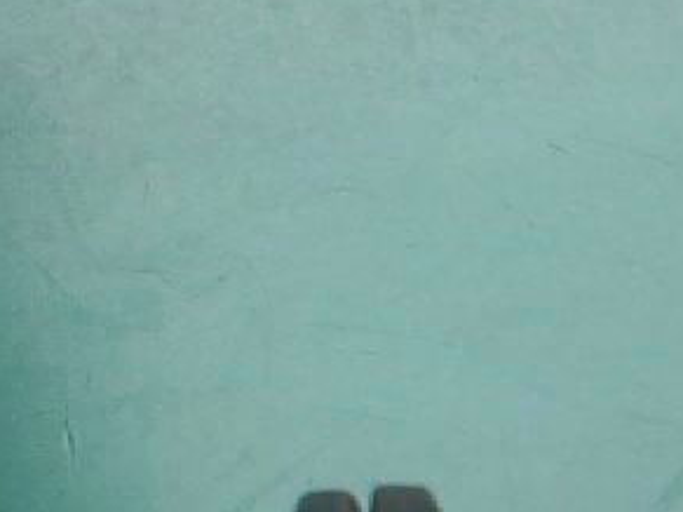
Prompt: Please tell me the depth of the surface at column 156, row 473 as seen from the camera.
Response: 0.270 meters

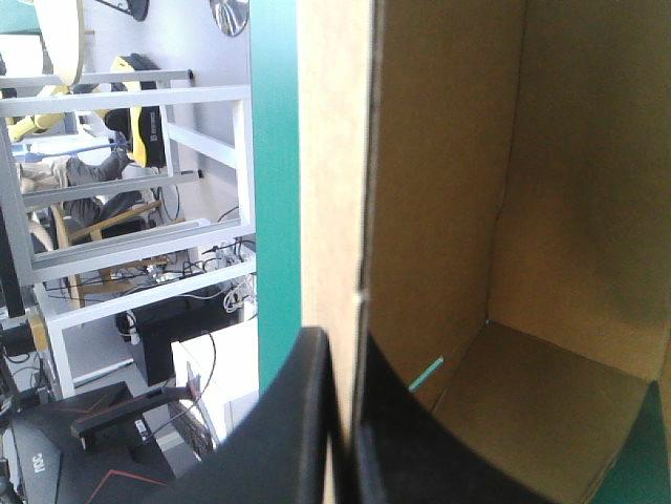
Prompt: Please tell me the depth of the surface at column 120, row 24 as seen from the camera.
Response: 3.072 meters

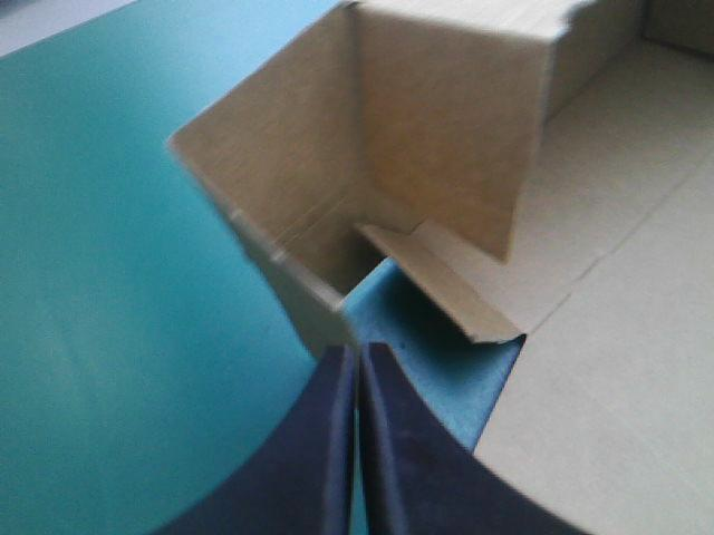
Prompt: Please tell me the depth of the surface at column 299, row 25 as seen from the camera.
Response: 0.493 meters

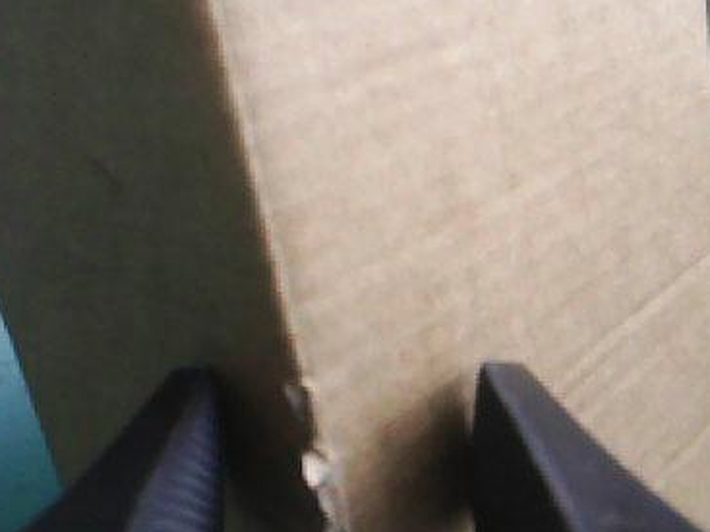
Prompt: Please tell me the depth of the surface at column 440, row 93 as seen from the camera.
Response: 0.120 meters

